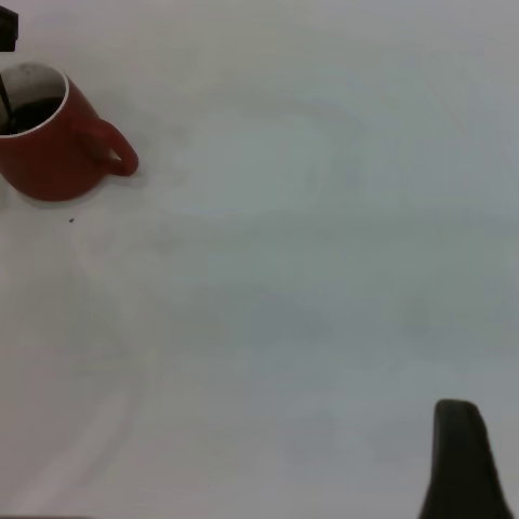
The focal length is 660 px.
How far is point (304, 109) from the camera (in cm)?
62.4
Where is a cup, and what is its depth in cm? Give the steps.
Position in the image: (48, 162)
Endpoints: (69, 79), (69, 199)
Size in the image = 199 - 79 = 120 px
Actual size ≈ 10.4 cm
Depth = focal length * actual size / size in the image = 660 * 10.4 / 120 = 57.2 cm
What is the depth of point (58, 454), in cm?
46.9
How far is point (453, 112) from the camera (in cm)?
61.7
